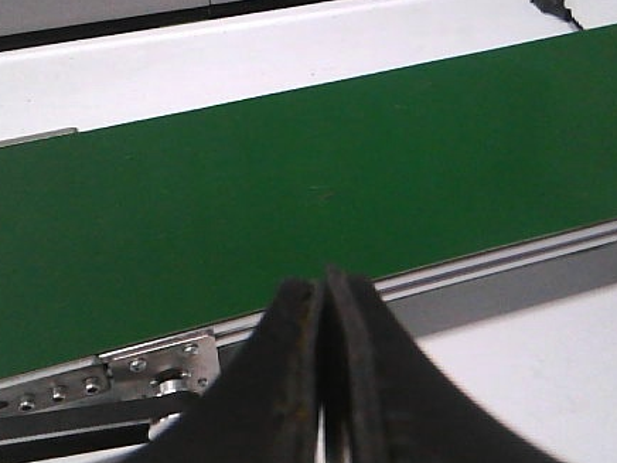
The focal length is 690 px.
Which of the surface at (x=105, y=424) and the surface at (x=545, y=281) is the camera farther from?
surface at (x=545, y=281)

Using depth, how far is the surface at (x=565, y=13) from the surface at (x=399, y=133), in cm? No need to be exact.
27

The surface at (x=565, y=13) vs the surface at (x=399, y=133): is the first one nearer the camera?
no

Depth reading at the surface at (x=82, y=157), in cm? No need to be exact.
40

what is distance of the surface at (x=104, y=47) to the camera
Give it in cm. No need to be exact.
56

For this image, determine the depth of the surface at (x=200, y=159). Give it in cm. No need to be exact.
40

